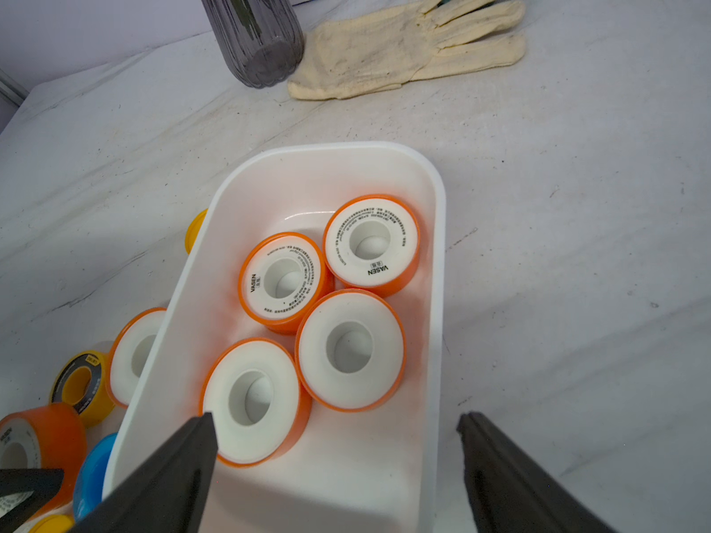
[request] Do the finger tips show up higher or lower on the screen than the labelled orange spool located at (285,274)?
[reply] lower
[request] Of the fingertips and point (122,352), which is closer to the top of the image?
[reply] point (122,352)
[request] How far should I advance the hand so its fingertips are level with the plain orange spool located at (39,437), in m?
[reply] 0.069 meters
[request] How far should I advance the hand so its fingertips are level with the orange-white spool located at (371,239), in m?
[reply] 0.154 meters
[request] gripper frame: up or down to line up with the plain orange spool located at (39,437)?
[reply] down
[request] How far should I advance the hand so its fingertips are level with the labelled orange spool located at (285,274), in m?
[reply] 0.148 meters
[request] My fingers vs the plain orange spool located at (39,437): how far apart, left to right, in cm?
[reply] 20.3 centimeters to the left
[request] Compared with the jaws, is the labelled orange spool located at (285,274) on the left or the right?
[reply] left
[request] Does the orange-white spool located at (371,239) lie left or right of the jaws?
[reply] right
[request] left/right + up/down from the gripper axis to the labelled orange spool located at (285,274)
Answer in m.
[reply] 0.039 meters to the left; 0.029 meters down
